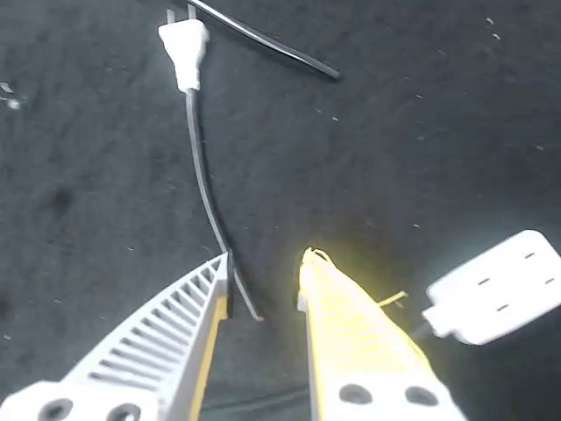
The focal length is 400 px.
1. What is the distance between the camera and pixel [110, 108] in inches?
8.9 in
2. How far back from the lens is pixel [241, 227] in inches?
7.8 in
3. What's the distance to pixel [46, 196] from the camera position in inches?
8.4 in
4. quick check: pixel [140, 393] or pixel [31, 74] closer to cam?
Pixel [140, 393]
5. Determine whether pixel [433, 168] is positioned at a distance of less than 4 in from the camera.
No
6. How much distance separates the camera from pixel [465, 274] in inches?
6.8 in
7. For the log: distance between pixel [46, 196] and pixel [31, 74] in inches?
3.2 in
